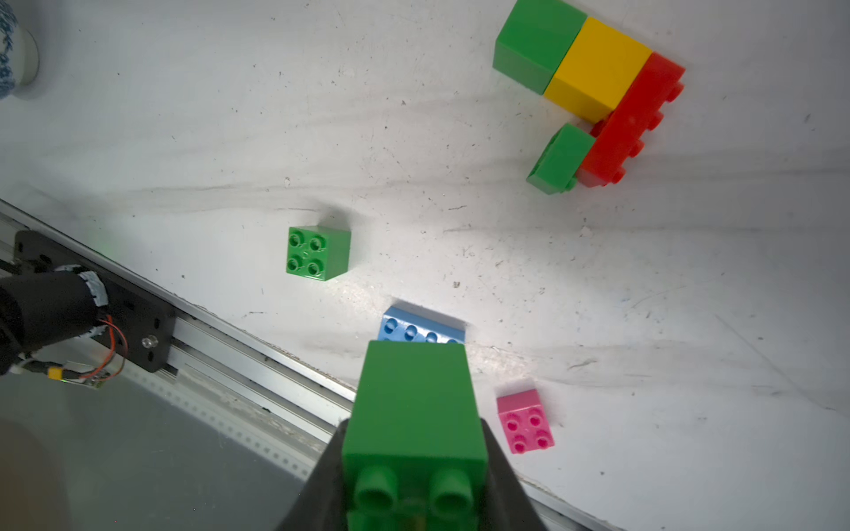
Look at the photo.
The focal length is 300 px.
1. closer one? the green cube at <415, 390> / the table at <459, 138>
That's the green cube.
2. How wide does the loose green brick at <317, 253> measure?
That'd be about 45 mm.
